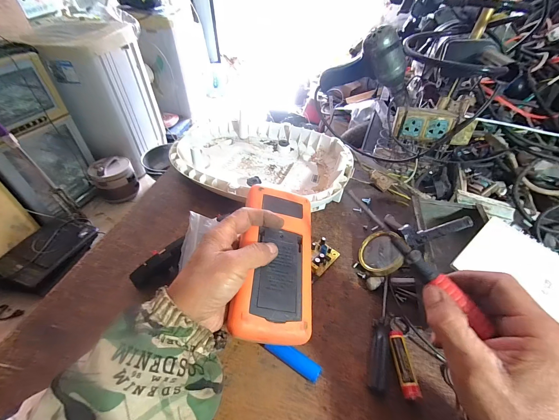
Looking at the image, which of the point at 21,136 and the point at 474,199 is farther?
the point at 21,136

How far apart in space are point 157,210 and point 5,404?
269mm

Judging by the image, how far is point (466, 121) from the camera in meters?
0.453

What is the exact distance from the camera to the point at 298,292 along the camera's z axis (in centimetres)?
27.7

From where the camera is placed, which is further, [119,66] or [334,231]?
[119,66]

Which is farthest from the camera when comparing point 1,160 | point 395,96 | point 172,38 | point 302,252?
point 172,38

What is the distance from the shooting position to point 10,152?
44.30 inches

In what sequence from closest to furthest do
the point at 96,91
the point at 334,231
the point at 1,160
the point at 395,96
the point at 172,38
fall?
the point at 334,231
the point at 395,96
the point at 1,160
the point at 96,91
the point at 172,38

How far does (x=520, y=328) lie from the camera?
0.177m

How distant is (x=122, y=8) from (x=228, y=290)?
87.65 inches

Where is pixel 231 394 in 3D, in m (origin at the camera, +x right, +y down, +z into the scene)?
(-0.050, 0.193, 0.271)

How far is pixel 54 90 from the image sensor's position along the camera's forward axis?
1231 millimetres

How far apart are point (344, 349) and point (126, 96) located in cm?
173.4

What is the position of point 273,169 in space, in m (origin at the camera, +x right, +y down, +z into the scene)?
(-0.013, -0.086, 0.544)

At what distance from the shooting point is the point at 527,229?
44.9cm

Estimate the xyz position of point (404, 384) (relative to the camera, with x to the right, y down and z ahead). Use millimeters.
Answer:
(134, 187, 278)

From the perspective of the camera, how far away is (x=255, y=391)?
27.4cm

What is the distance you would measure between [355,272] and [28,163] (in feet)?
5.172

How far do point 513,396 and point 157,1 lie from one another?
2442 millimetres

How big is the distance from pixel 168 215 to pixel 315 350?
0.305m

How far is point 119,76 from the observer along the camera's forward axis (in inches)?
56.05

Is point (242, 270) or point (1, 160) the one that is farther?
point (1, 160)

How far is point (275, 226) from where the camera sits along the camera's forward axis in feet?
0.961
